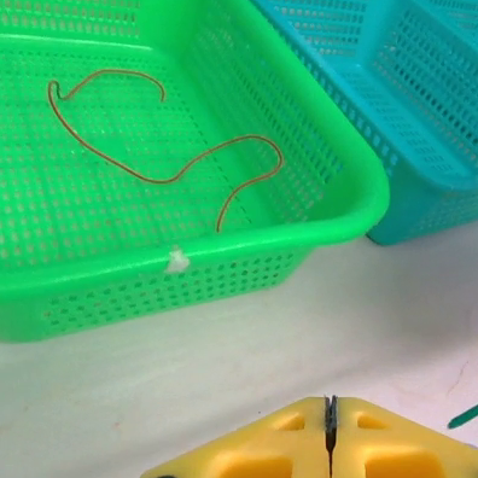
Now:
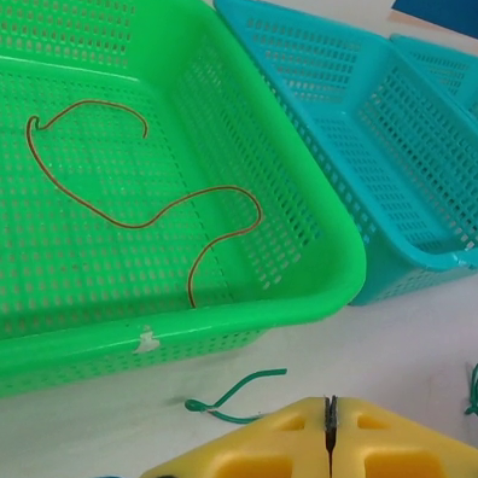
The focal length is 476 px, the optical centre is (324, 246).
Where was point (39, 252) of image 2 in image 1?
[72, 211]
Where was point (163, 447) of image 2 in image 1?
[207, 380]
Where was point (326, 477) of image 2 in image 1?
on the gripper
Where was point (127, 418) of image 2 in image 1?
[170, 355]
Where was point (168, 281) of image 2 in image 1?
[197, 229]
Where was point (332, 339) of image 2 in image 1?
[364, 278]
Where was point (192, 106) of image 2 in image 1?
[206, 66]
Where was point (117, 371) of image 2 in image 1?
[156, 311]
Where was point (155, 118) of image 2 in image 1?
[171, 83]
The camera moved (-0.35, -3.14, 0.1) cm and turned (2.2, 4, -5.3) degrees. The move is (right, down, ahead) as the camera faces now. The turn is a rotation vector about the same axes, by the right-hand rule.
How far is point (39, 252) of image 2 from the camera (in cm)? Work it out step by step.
Same point in image 1: (72, 211)
Lens distortion: small
Without the rotation = (72, 211) rotated by (-2.2, -4, 5.3) degrees = (32, 203)
Parallax in y = 203 - 252 = -49 px
Pixels from centre = 203 - 246 = -43 px
Depth = (focal length * move down - pixels from centre * move ahead) / parallax = (476 * (-3.14) - (-43) * 0.1) / (-49) = (-1494.64 - (-4.3)) / (-49) = -1490.34 / (-49) = 30.4 cm
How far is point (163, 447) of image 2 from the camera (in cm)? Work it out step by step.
Same point in image 1: (207, 380)
Lens distortion: small
Without the rotation = (207, 380) rotated by (-2.2, -4, 5.3) degrees = (156, 390)
Parallax in y = 390 - 447 = -57 px
Pixels from centre = 390 - 246 = 144 px
Depth = (focal length * move down - pixels from centre * move ahead) / parallax = (476 * (-3.14) - 144 * 0.1) / (-57) = (-1494.64 - 14.4) / (-57) = -1509.04 / (-57) = 26.5 cm
